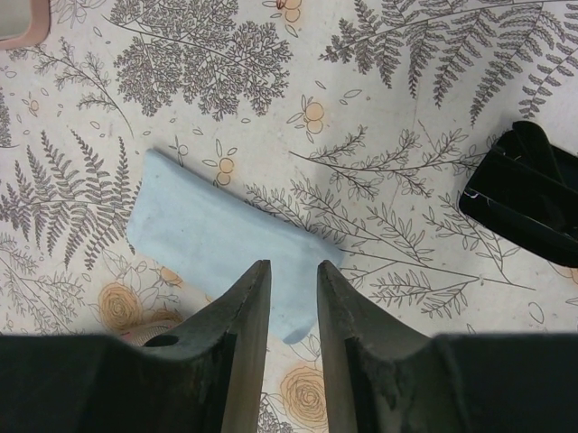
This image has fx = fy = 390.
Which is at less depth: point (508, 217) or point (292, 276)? point (508, 217)
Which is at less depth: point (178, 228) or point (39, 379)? point (39, 379)
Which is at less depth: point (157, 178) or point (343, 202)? point (343, 202)
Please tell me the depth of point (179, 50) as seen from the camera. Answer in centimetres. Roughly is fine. ~23 centimetres
